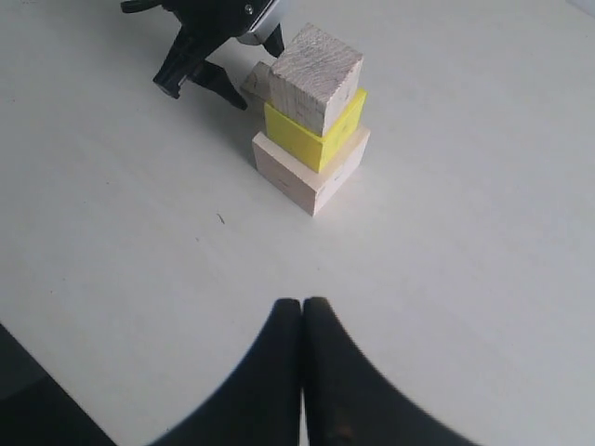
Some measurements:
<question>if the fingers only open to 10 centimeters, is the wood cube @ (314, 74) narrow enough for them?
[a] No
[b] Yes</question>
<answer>b</answer>
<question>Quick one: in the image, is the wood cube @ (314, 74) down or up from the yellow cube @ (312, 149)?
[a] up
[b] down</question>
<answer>a</answer>
